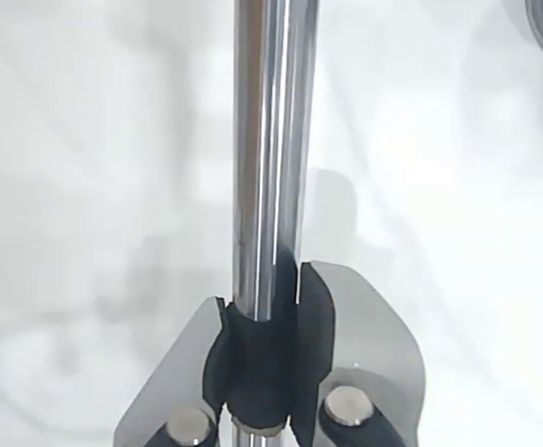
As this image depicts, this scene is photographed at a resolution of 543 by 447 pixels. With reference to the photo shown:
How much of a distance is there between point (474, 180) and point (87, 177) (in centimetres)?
13.1

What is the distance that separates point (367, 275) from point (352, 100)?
6.0 centimetres

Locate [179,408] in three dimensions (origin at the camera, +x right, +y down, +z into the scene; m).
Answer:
(-0.017, 0.034, 0.084)

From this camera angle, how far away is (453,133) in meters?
0.152

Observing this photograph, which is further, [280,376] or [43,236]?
[43,236]

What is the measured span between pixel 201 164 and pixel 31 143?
59 mm

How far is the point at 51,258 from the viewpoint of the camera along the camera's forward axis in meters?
0.180

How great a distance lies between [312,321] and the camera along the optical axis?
10.1cm

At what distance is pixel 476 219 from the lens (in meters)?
0.159

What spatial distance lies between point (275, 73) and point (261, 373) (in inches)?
2.60

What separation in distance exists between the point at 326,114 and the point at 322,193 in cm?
2.6

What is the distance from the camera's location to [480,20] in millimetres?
142

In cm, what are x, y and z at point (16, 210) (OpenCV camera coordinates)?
(-9.3, -0.4, 17.6)

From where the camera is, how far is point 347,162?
0.158 meters

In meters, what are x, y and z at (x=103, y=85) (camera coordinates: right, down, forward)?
(-0.055, -0.043, 0.160)

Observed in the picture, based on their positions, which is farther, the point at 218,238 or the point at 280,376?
the point at 218,238

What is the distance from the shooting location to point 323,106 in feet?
0.503

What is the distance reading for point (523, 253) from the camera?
0.525 ft

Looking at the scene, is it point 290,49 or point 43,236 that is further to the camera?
point 43,236

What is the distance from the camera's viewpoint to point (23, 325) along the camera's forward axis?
0.189 metres

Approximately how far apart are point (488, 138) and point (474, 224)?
0.093 ft
